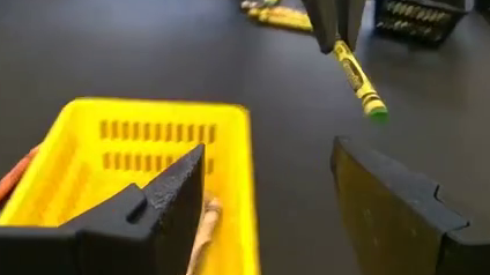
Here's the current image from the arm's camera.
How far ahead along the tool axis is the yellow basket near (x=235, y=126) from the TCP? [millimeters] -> About 112 mm along the axis.
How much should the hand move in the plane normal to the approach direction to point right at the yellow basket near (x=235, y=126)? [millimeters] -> You'd move 5 mm left and 46 mm down.
